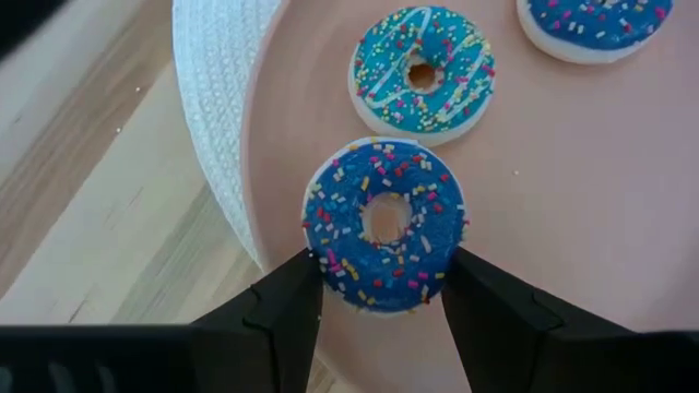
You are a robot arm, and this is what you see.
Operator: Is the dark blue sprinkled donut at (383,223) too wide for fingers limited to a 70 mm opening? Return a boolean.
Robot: false
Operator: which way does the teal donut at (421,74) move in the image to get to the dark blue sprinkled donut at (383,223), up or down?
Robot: down
